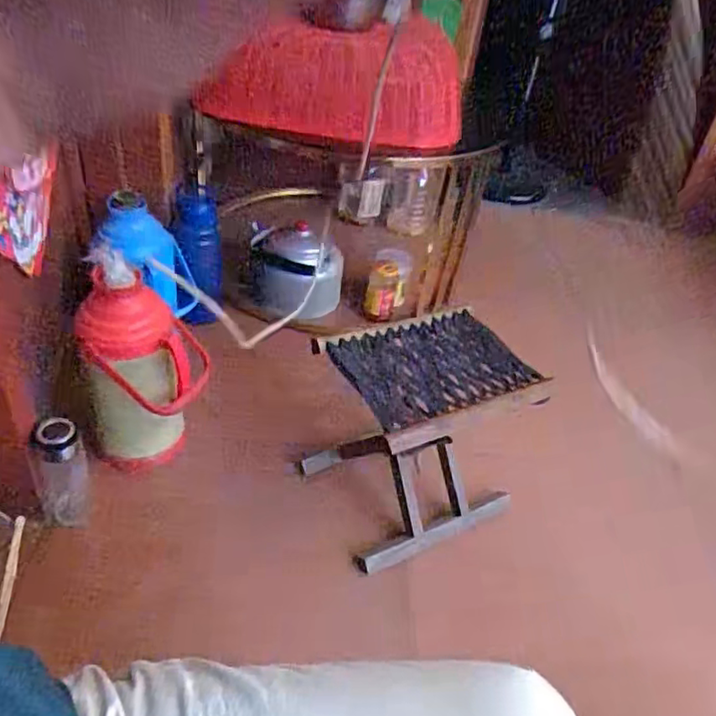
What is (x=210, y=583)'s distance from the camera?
111.1 cm

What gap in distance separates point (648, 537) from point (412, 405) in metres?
0.446

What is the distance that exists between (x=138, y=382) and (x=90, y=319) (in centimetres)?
12.7

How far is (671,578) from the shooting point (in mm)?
943

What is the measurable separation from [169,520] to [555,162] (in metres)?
1.296

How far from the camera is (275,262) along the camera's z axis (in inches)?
57.46

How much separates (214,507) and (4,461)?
0.364 meters

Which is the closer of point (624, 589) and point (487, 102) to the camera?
point (624, 589)

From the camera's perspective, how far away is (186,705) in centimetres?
41.3

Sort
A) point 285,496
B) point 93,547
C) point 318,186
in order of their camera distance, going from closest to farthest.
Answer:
1. point 93,547
2. point 285,496
3. point 318,186

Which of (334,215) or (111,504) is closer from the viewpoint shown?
(111,504)

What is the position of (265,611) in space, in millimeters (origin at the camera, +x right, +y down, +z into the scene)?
(-169, 463, 1114)

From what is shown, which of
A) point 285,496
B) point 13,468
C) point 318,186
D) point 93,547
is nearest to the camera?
point 13,468

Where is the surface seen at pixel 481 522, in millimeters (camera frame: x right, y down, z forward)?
(220, 293, 1083)

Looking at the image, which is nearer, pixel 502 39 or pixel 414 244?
pixel 502 39

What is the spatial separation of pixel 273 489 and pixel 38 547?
409mm

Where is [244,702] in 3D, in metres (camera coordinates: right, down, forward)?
(-0.078, 0.236, 0.418)

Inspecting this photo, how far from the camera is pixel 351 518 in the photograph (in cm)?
114.0

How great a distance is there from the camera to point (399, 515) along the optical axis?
112.6cm

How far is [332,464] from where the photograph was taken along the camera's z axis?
1170 mm

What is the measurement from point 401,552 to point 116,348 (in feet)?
1.848

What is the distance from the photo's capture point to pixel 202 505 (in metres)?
1.137

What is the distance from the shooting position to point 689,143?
5.450ft
